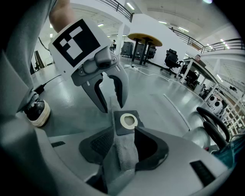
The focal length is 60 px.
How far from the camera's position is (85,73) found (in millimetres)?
102

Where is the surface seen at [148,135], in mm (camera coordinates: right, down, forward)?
(35, 51, 68)

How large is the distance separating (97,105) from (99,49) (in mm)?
124

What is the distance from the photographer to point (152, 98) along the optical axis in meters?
0.327

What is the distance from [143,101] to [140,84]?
0.193 metres

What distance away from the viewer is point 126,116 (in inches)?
8.33

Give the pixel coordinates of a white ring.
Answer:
[128, 121]

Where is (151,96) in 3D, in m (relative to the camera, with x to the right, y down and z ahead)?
(0.182, -0.013, 0.341)

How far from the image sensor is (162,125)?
198mm

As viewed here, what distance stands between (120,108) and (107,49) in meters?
0.201

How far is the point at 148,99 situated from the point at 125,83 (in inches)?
8.90

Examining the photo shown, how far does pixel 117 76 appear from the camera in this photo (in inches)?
4.97

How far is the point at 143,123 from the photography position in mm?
197

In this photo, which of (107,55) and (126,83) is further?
(126,83)

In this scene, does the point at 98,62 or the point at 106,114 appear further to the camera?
the point at 106,114

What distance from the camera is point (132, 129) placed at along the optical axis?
174mm

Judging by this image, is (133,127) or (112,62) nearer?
(112,62)

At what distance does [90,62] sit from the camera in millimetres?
94
